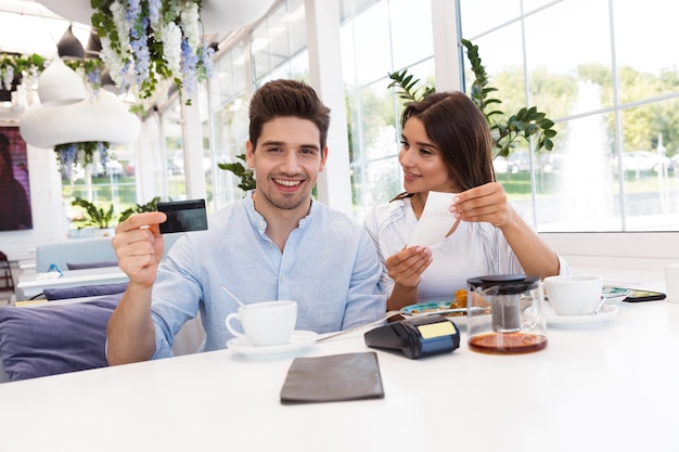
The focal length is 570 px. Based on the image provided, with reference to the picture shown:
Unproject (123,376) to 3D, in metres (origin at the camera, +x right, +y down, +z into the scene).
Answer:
(-0.40, 0.28, 1.05)

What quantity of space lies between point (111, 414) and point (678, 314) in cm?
118

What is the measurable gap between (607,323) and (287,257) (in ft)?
2.86

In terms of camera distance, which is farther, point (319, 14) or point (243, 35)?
point (243, 35)

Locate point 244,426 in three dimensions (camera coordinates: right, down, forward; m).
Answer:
(-0.12, 0.26, 0.75)

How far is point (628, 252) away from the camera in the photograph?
2336 millimetres

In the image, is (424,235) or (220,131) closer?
(424,235)

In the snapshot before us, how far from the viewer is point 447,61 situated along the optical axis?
127 inches

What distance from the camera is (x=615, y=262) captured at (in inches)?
93.2

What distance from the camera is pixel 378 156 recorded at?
429 centimetres

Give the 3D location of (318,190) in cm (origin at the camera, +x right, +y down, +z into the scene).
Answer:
(-17, -29, 468)

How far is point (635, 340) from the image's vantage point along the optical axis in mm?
1073

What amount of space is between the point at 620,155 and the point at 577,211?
348 millimetres

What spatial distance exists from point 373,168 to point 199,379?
347 centimetres

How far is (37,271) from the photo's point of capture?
523 cm

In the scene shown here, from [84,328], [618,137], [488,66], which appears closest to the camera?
[84,328]

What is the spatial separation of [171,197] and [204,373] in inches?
422

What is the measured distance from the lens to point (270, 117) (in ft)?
5.88

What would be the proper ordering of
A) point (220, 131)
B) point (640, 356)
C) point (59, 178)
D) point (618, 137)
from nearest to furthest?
point (640, 356) < point (618, 137) < point (220, 131) < point (59, 178)

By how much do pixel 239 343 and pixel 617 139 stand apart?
6.52ft

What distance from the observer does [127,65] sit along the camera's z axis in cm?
333

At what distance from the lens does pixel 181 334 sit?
215 centimetres

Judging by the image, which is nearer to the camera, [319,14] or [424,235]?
[424,235]
